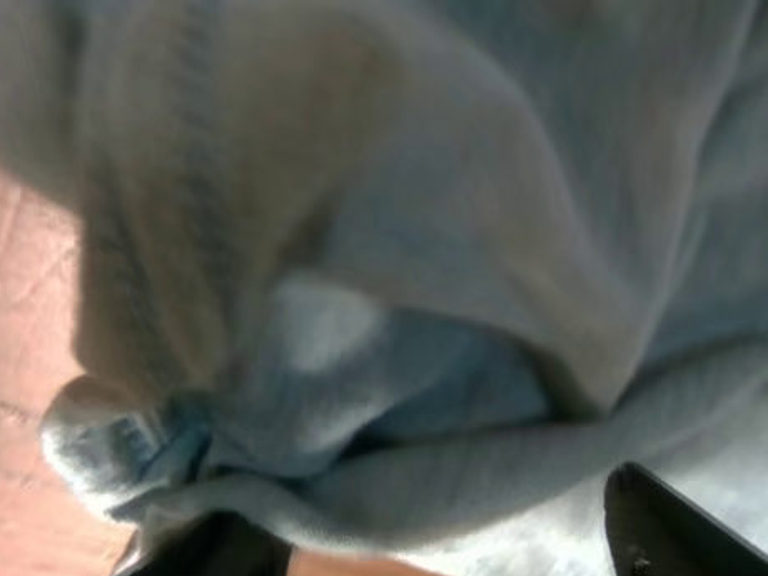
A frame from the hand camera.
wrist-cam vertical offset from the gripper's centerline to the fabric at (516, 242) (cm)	up 4.8
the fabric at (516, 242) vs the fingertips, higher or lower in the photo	higher
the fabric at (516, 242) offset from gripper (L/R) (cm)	right 0.9
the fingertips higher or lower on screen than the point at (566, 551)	higher
